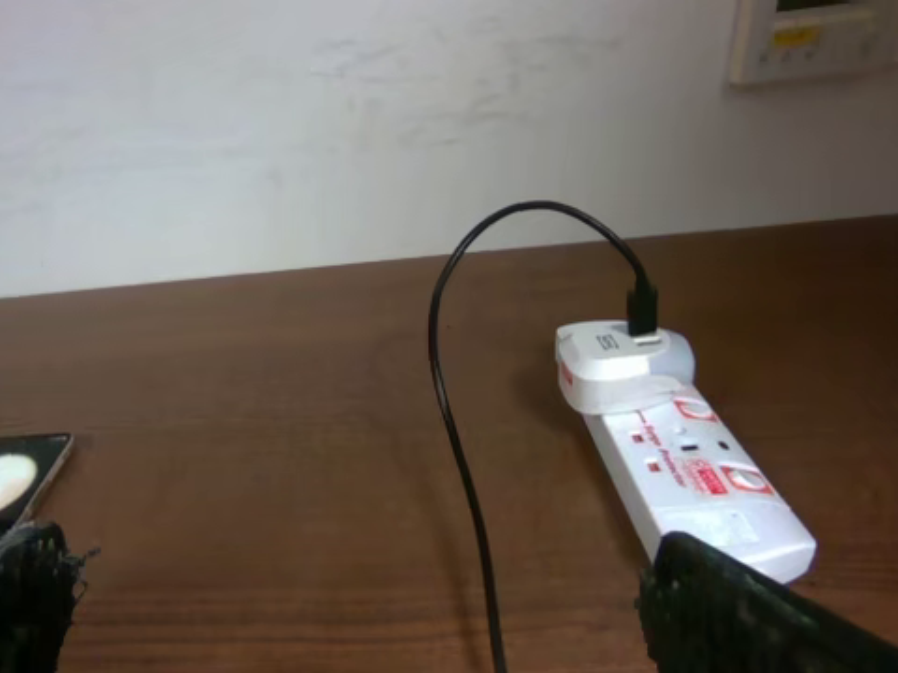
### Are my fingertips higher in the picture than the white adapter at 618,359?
no

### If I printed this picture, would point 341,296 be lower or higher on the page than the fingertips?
higher

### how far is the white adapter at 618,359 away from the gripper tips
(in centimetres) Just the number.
27.6

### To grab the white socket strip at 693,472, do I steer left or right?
right

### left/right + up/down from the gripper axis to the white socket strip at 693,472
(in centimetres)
right 15.9, down 11.2

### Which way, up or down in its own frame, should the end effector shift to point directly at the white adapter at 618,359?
down

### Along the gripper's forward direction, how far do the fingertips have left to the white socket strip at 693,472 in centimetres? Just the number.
17.0

